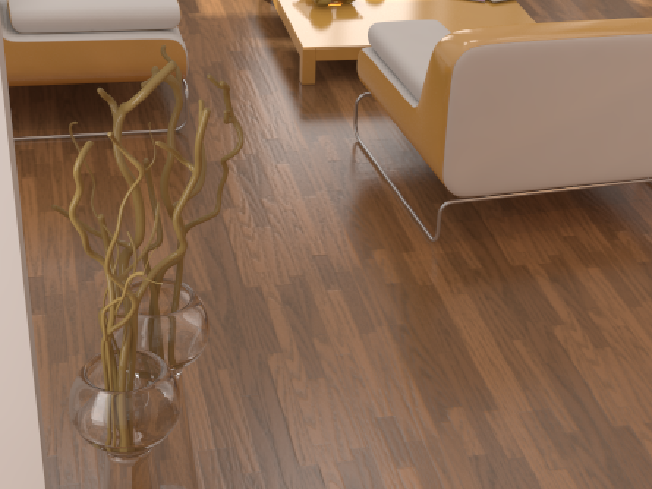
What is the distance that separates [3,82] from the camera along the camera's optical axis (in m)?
2.18

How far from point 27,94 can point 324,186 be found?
121cm

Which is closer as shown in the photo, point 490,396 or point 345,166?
point 490,396

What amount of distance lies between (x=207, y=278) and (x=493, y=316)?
0.82m

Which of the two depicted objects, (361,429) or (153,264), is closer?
(361,429)

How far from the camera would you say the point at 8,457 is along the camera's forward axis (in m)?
2.43

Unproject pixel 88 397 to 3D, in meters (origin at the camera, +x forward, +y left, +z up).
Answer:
(2.39, 0.42, -0.28)

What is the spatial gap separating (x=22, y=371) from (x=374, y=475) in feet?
3.23

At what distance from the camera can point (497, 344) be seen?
351cm

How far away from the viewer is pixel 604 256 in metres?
3.94

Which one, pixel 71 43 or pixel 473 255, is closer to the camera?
pixel 473 255

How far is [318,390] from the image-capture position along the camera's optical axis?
331 centimetres

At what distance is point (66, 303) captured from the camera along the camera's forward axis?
362 cm

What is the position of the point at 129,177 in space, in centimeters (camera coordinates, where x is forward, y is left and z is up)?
(231, 33, 11)

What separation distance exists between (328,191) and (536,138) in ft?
2.46

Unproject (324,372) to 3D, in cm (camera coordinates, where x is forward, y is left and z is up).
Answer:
(338, 0, -33)

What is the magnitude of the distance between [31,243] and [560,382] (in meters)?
1.59

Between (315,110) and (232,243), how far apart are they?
1015 mm

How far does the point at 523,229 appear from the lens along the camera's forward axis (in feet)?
13.4

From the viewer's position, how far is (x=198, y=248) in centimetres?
390

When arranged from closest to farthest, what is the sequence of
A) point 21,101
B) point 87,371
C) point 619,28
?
1. point 87,371
2. point 619,28
3. point 21,101

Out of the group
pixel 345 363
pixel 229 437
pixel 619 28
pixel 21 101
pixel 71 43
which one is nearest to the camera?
pixel 229 437

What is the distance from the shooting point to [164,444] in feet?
9.12
